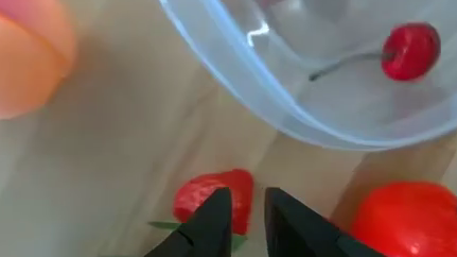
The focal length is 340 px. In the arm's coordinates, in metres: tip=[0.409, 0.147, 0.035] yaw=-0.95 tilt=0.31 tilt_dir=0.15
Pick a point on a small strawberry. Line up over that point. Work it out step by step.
Small strawberry: at (242, 189)
Spot straight below the gripper: (236, 186)
Offset right in the image ~ 0.002 m
Offset up in the image ~ 0.000 m
Image right, in the arm's axes = (cos(yaw), sin(yaw)) = (cos(-0.95), sin(-0.95)) = (0.582, -0.813)
Image up, in the arm's axes = (-sin(yaw), cos(yaw)) = (0.813, 0.582)
Move = offset right * image right + offset up * image up = 0.002 * (0.582, -0.813) + 0.000 * (0.813, 0.582) = (0.001, -0.002) m
Goal = tip + move = (0.409, 0.147) + (0.001, -0.002) = (0.410, 0.145) m
Distance to move = sqrt(0.001**2 + (-0.002)**2) = 0.002 m
Lined up before moving (within 0.02 m)? 0.002 < 0.02, so yes
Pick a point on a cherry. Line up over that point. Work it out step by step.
Cherry: at (410, 51)
Spot straight below the gripper: (236, 186)
Offset right in the image ~ 0.075 m
Offset up in the image ~ 0.056 m
Image right, in the arm's axes = (cos(yaw), sin(yaw)) = (cos(-0.95), sin(-0.95)) = (0.582, -0.813)
Image up, in the arm's axes = (-sin(yaw), cos(yaw)) = (0.813, 0.582)
Move = offset right * image right + offset up * image up = 0.075 * (0.582, -0.813) + 0.056 * (0.813, 0.582) = (0.089, -0.028) m
Goal = tip + move = (0.409, 0.147) + (0.089, -0.028) = (0.498, 0.119) m
Distance to move = sqrt(0.089**2 + (-0.028)**2) = 0.093 m
Lined up before moving (within 0.02 m)? 0.093 >= 0.02, so no
